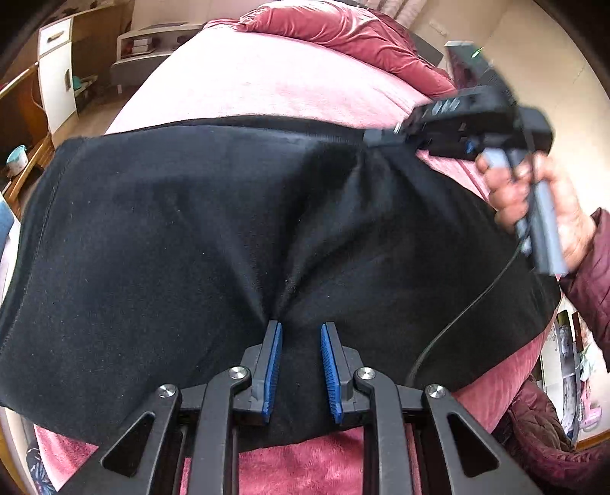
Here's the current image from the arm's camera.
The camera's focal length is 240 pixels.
**Say the depth of point (268, 388). Answer in a sentence.**
The camera depth at point (268, 388) is 3.0 in.

**what is distance of point (302, 465) to the camera
Answer in a sentence.**
In this image, the depth of point (302, 465) is roughly 3.2 in.

**Point (405, 160) is how far from the camera? Answer in a sentence.**
Along the camera's viewing axis, point (405, 160) is 8.6 in out.

**Give an estimate of the distance between point (318, 235) and point (405, 160). Answer in a sentence.**
From point (318, 235) to point (405, 160) it is 6.2 in.

**From where the camera sits, does point (298, 68) lie nearer than point (260, 374)?**
No.

**What's the distance from my viewpoint to point (107, 298)? Answer in a sentence.**
From where the picture was taken, point (107, 298) is about 3.3 in away.

